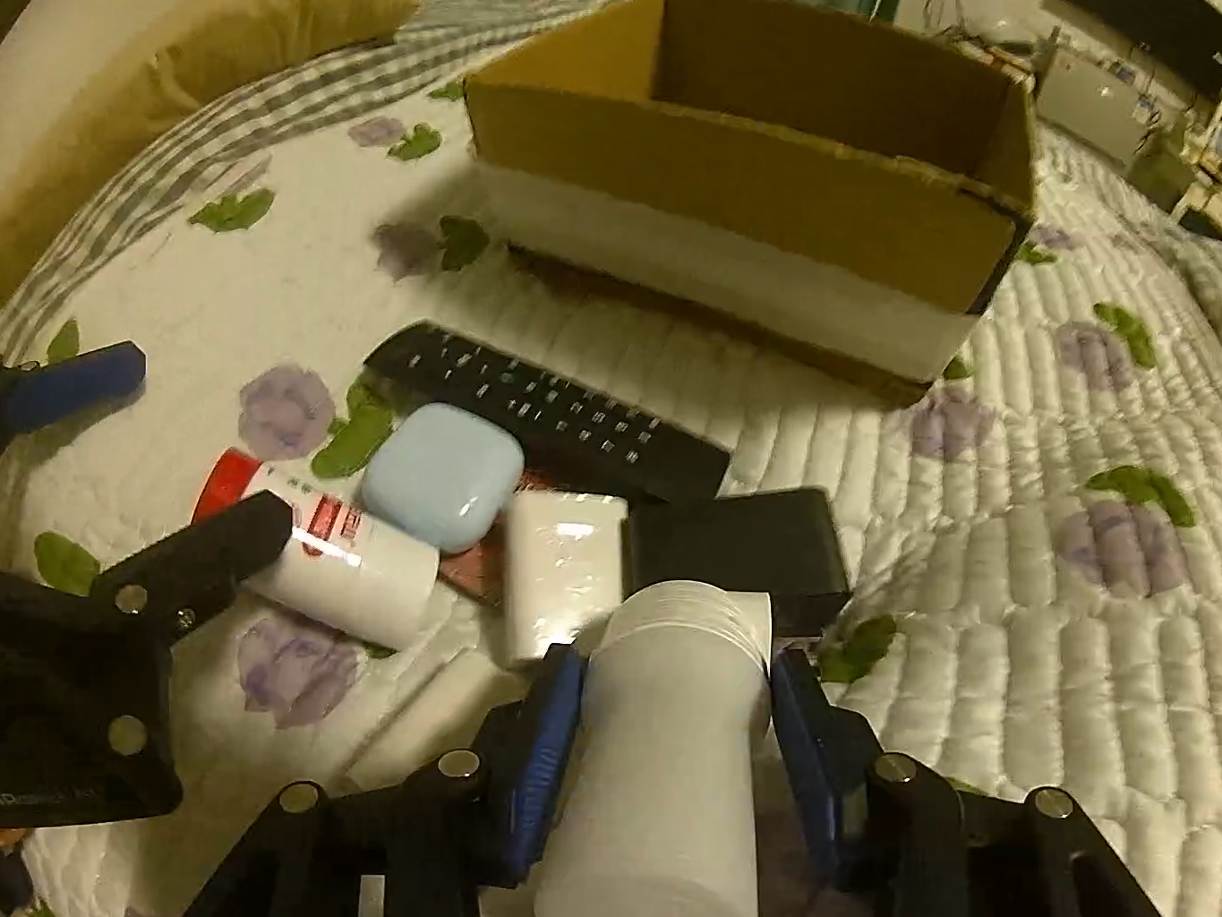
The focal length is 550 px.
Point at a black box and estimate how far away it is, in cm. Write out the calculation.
Position in the image: (735, 552)
Edge pixels: (624, 581), (842, 557)
Size in pixels = √((842 - 624)² + (581 - 557)²) = 219 px
Actual size ≈ 6.6 cm
Depth = focal length × actual size / size in pixels = 550 × 6.6 / 219 = 16.6 cm
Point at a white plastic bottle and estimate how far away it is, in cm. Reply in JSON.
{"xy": [668, 784], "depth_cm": 7.6}
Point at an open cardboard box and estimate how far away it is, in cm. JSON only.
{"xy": [750, 176], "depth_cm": 15.2}
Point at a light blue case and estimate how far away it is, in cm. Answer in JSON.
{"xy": [440, 489], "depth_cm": 16.4}
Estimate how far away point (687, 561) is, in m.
0.164
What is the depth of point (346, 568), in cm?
13.1
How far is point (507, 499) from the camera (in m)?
0.170
